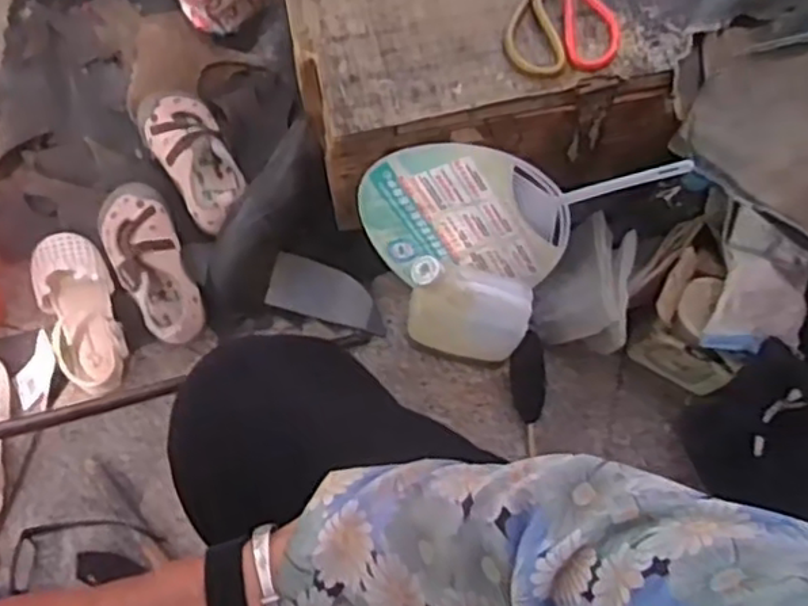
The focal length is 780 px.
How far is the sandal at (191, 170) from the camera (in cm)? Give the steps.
Edge pixels: (143, 106), (221, 228)
Actual size ~ 16.1 cm
Size in pixels = sqrt((221 - 143)**2 + (228 - 106)**2) = 145 px
Distance from the camera = focal length * actual size / size in pixels = 780 * 16.1 / 145 = 86.6 cm
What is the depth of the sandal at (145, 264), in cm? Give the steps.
Edge pixels: (119, 186), (180, 345)
Actual size ~ 18.3 cm
Size in pixels = sqrt((180 - 119)**2 + (345 - 186)**2) = 170 px
Distance from the camera = focal length * actual size / size in pixels = 780 * 18.3 / 170 = 84.0 cm
